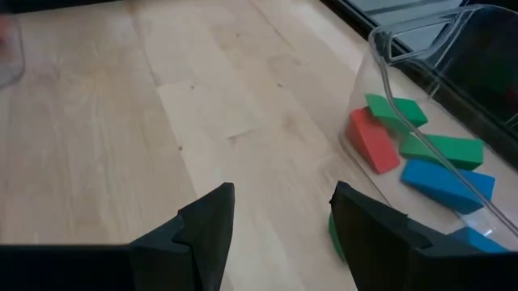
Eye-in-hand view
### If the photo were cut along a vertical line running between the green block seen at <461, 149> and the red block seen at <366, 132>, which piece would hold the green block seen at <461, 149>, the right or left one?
right

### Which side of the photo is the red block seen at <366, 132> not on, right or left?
left

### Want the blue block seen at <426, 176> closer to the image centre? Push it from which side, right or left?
right

